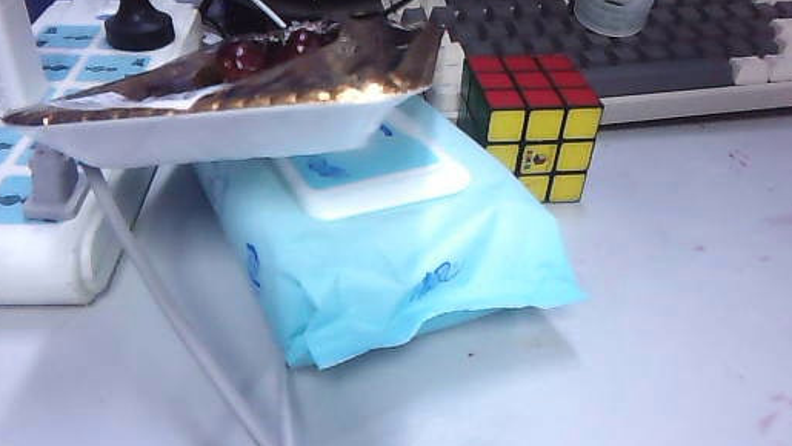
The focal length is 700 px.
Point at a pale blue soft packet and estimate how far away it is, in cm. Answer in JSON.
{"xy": [349, 286], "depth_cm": 23.7}
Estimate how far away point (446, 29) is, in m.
0.429
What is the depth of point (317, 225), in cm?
25.7
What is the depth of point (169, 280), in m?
0.300
